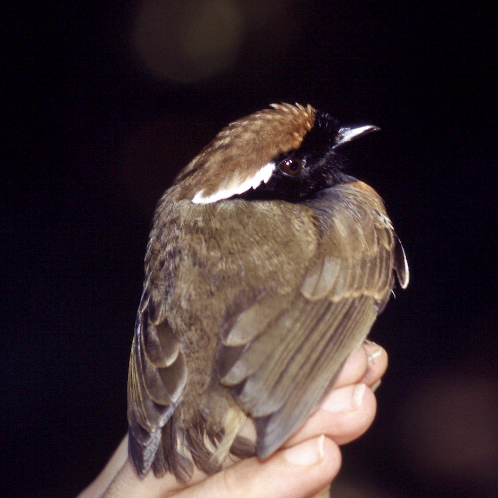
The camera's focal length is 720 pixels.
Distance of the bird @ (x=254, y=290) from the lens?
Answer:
15.9 cm
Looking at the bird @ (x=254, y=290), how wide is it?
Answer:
5.4 cm
